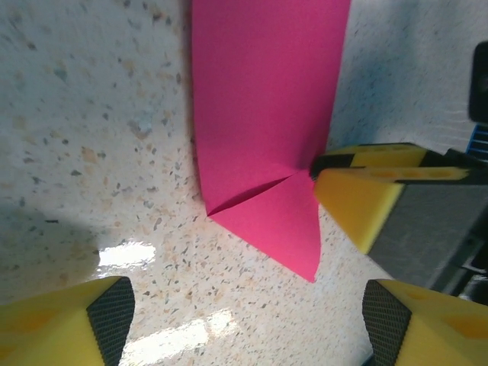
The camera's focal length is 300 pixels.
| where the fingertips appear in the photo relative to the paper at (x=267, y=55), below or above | Below |
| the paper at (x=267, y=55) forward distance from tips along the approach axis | 7 cm |
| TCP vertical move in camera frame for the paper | Up |
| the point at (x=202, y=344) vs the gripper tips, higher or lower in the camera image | Lower |
